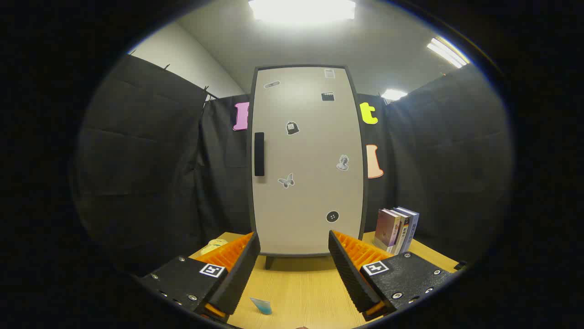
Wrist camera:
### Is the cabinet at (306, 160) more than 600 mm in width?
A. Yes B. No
B

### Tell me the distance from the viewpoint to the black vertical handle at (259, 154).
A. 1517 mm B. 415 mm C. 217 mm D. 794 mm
B

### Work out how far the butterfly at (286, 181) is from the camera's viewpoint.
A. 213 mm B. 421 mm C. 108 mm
B

